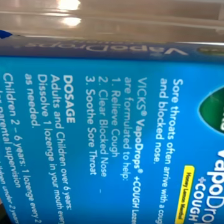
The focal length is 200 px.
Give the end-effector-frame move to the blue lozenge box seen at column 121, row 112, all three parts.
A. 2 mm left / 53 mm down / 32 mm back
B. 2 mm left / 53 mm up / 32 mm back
B

